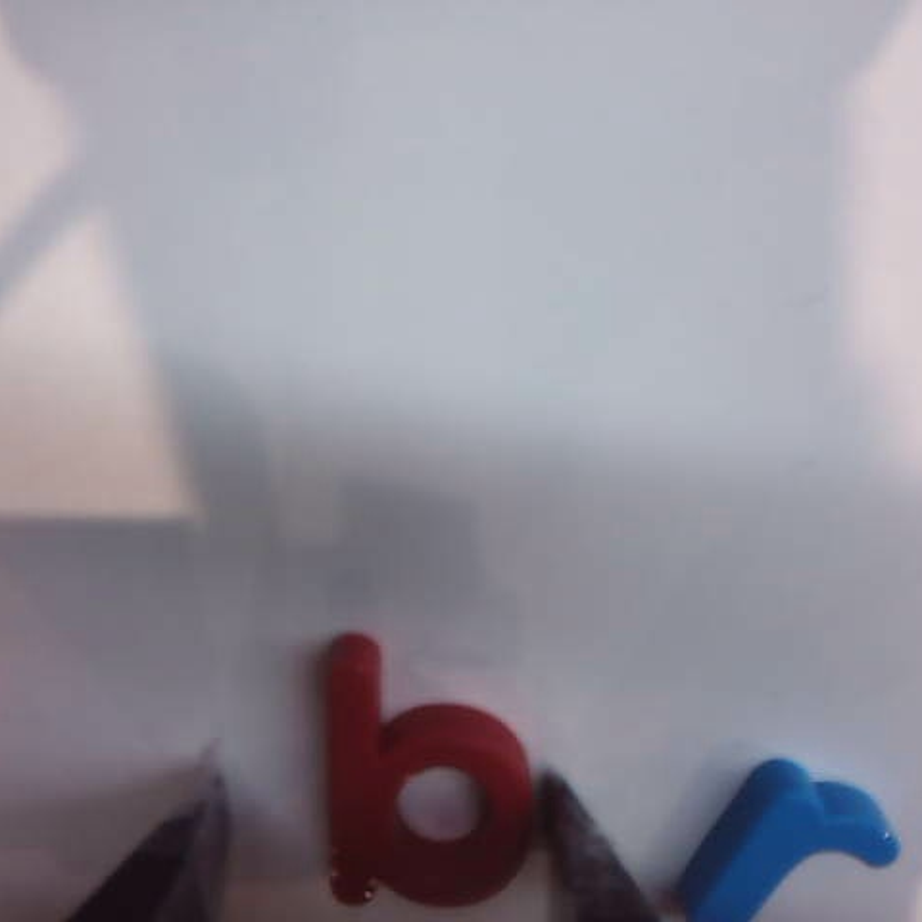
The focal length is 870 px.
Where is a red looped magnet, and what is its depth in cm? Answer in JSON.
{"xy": [371, 757], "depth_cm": 9.6}
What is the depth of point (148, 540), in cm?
9.2
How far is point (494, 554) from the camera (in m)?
0.092
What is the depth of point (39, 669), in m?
0.097
